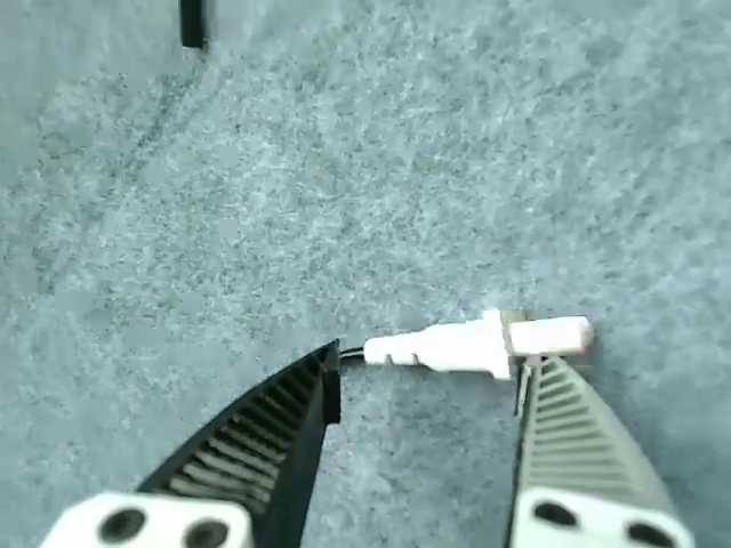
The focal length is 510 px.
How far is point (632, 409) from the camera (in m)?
0.11
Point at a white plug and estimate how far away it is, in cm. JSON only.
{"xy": [478, 345], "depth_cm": 10.6}
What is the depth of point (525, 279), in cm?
10.2
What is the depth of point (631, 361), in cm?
10.3
